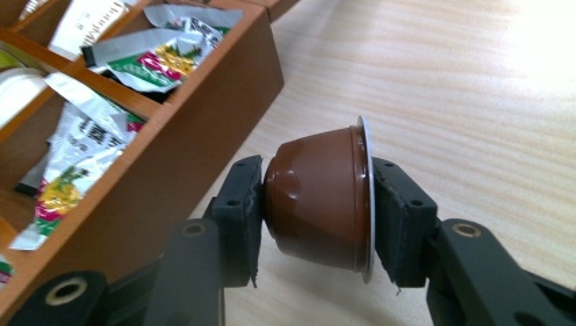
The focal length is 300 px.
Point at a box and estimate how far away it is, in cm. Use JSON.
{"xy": [204, 128], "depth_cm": 13.0}
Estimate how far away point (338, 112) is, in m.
0.161
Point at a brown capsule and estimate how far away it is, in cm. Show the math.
Location: (319, 204)
Endpoints: (266, 202), (373, 199)
Apparent size = sqrt((373 - 266)**2 + (202 - 199)**2) = 107 px
Physical size ~ 3.1 cm
Depth = focal length * physical size / apparent size = 300 * 3.1 / 107 = 8.7 cm
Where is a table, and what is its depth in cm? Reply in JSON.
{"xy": [476, 82], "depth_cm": 15.5}
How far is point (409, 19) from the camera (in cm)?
18.3
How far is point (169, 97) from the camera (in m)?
0.117
